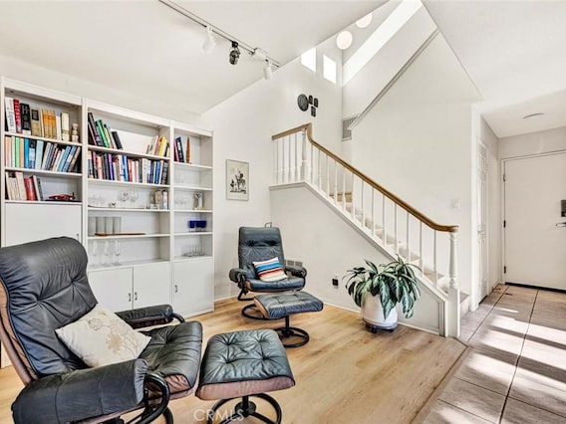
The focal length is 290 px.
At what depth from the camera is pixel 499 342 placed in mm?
2749

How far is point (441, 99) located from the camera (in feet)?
12.6

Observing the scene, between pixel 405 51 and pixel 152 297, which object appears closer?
pixel 152 297

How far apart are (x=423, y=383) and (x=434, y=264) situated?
134cm

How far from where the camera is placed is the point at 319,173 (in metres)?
4.09

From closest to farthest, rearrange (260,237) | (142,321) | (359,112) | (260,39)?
(142,321)
(260,39)
(260,237)
(359,112)

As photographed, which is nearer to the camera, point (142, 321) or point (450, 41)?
point (142, 321)

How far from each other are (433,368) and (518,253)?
3760 millimetres

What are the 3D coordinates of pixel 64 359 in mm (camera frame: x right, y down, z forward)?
(-1027, 694, 1315)

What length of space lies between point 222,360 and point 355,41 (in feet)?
21.9

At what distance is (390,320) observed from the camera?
2.92 m

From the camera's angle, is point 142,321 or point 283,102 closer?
point 142,321

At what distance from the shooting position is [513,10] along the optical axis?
208 centimetres

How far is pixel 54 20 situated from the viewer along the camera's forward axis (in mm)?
1914

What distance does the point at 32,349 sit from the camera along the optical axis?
119cm

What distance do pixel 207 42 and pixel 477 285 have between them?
4.09 meters

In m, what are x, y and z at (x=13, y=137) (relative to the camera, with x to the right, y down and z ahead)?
(-2.18, -0.60, 2.24)

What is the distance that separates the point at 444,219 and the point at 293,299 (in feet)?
7.75

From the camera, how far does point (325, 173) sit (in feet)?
18.6

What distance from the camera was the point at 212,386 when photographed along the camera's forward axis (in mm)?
1358

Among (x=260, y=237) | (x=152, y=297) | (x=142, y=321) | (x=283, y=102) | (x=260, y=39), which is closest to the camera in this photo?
(x=142, y=321)

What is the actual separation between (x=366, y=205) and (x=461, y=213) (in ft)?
4.23

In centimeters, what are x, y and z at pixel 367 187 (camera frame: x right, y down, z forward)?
(131, -38, 461)
